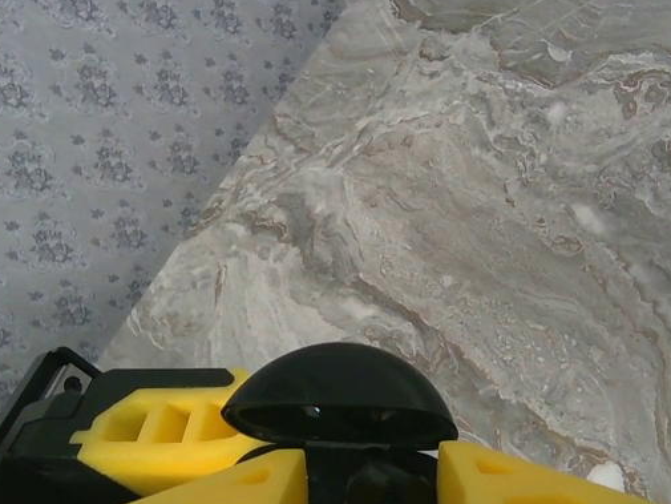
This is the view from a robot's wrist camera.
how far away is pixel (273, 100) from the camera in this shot ~73.3 centimetres
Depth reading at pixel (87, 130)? ~58.9 centimetres
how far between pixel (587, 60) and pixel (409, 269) ~23.5 centimetres
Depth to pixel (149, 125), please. ~63.1 centimetres
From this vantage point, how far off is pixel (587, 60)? ~43.4 centimetres
